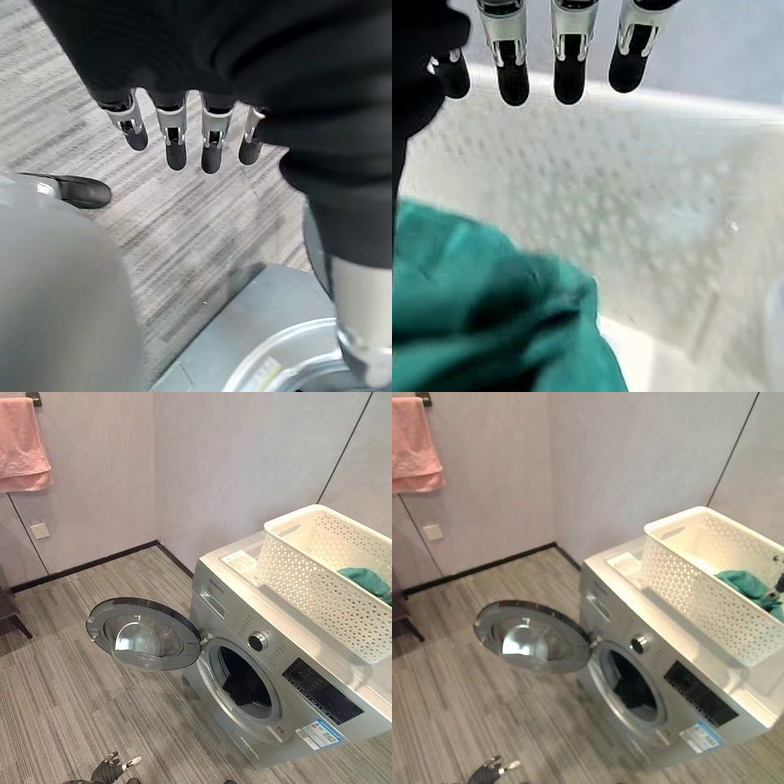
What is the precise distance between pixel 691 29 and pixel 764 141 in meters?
0.23

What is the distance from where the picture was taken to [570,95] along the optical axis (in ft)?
0.56

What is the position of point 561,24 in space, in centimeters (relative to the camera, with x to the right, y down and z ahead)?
(-1.0, -6.1, 14.1)

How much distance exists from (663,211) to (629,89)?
0.372 feet

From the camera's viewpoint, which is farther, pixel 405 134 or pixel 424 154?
pixel 424 154

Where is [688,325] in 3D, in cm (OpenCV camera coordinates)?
(6.7, 8.8, 28.1)

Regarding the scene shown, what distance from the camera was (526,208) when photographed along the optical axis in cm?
28.6

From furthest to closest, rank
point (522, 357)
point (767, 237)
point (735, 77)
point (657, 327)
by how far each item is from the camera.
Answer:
point (735, 77)
point (657, 327)
point (767, 237)
point (522, 357)

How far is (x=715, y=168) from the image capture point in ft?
0.81

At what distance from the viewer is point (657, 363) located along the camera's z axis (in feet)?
0.92

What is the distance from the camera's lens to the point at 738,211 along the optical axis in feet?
0.82

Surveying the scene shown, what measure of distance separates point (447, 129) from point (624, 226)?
0.14 metres

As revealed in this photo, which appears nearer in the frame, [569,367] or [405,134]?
[405,134]

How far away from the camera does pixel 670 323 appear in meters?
0.29

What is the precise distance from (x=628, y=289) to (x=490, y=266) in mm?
148

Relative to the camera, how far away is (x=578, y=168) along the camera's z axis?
270 millimetres

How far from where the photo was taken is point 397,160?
5.6 cm

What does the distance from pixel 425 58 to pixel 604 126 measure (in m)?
0.21

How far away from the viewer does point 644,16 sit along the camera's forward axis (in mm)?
134

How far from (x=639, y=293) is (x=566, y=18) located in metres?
0.20

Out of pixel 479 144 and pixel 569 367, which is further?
pixel 479 144

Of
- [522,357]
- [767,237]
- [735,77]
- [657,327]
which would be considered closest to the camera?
[522,357]

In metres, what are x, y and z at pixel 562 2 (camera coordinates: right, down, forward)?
(-0.008, -0.060, 0.122)
